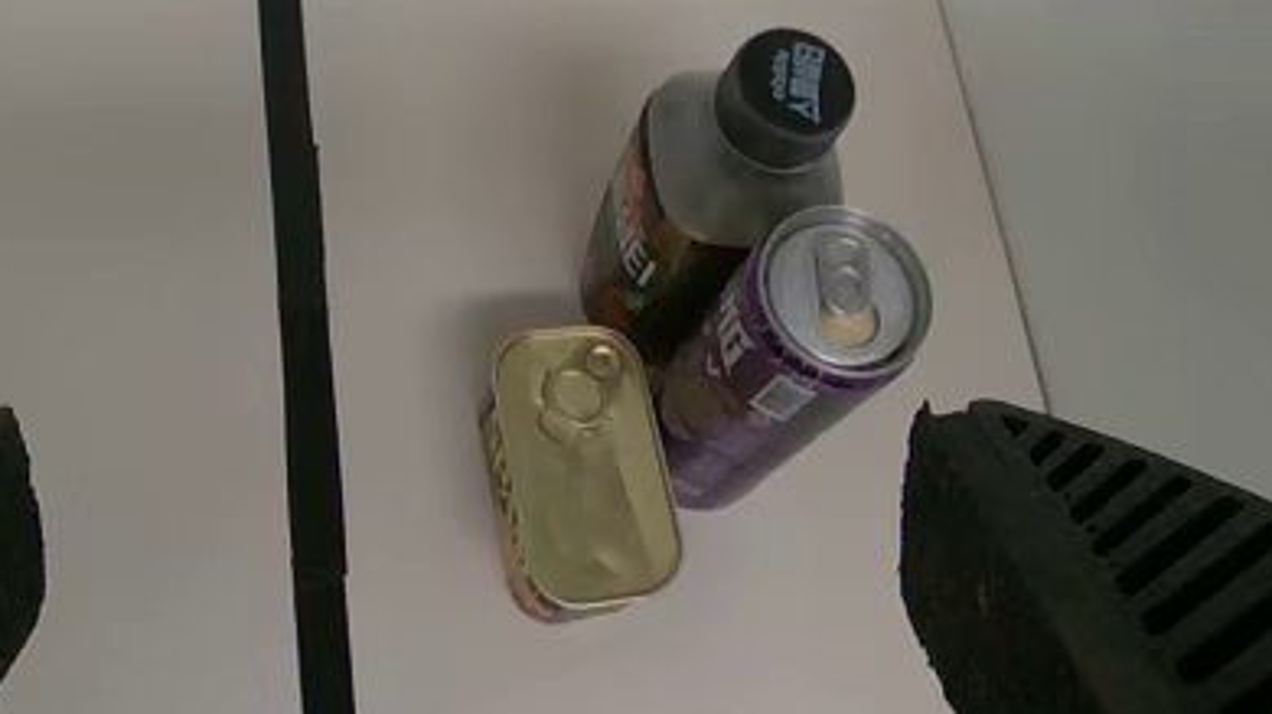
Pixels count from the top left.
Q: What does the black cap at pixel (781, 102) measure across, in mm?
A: About 38 mm.
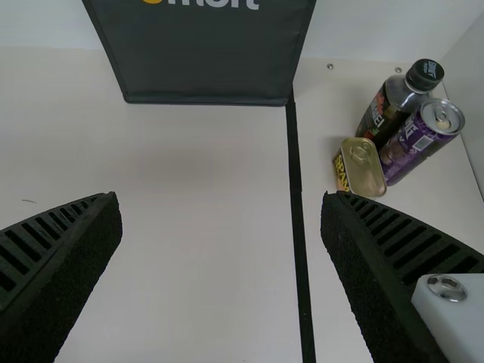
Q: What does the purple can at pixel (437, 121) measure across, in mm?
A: About 53 mm.
